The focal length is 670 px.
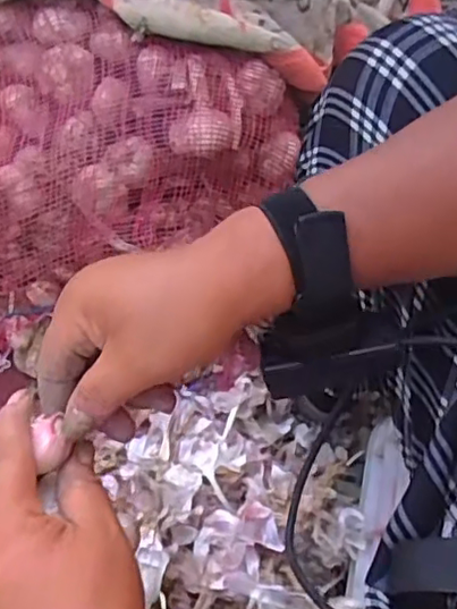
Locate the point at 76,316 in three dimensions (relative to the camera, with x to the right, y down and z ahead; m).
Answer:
(-0.068, 0.005, 0.297)

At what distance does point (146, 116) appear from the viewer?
657 millimetres

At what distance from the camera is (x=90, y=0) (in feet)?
2.147

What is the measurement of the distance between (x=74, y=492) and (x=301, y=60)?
0.534m

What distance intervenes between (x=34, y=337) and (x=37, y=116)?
0.756ft

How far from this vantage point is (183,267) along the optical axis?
0.301 meters

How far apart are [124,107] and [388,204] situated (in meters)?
0.430

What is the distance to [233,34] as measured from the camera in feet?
2.155

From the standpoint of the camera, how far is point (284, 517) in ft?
2.213

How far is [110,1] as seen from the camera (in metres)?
0.644

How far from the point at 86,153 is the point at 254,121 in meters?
0.177

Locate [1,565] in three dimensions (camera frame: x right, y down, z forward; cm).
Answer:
(-8.8, 10.1, 26.2)

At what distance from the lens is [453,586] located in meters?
0.296

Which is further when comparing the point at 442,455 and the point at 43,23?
the point at 43,23

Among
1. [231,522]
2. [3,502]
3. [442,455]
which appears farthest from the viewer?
[231,522]

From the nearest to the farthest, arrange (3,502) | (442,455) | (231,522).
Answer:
(3,502) → (442,455) → (231,522)

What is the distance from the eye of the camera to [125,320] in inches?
11.50

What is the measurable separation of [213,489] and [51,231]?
0.993 feet

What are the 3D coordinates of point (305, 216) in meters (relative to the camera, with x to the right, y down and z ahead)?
(0.033, -0.039, 0.289)

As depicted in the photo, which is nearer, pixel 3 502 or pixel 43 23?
pixel 3 502

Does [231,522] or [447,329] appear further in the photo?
[231,522]

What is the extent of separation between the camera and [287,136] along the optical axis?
0.707 m

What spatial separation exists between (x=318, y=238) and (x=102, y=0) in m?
0.477
